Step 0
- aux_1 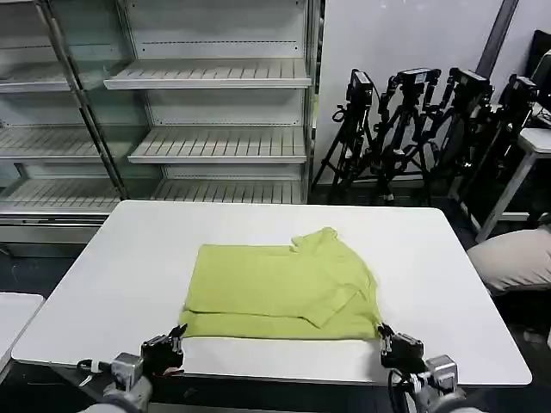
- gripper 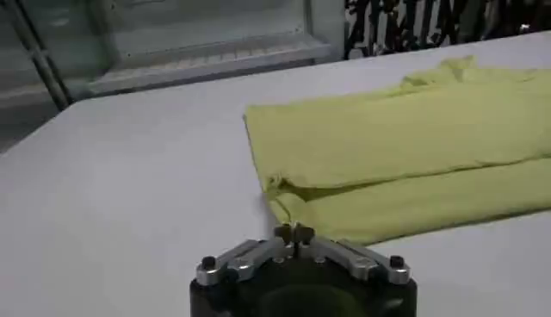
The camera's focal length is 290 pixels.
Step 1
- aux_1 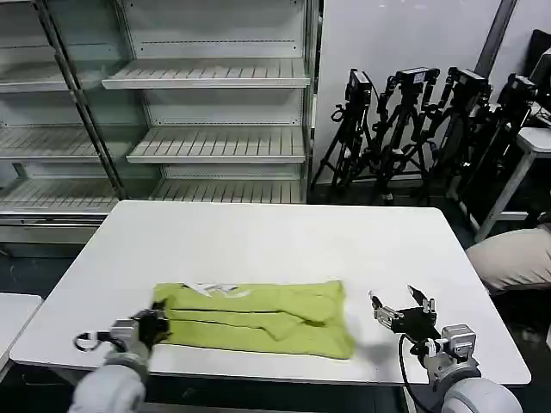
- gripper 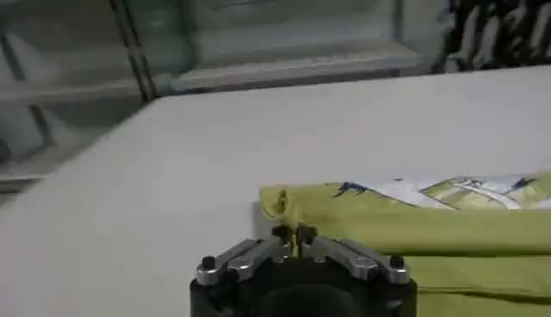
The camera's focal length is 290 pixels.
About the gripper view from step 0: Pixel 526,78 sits 43 cm from the camera.
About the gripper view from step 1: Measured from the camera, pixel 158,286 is 20 cm away.
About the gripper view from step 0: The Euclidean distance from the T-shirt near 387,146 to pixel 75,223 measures 33 cm.
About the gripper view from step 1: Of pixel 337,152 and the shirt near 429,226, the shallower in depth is the shirt near 429,226.
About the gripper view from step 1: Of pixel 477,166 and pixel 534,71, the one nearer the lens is pixel 477,166.
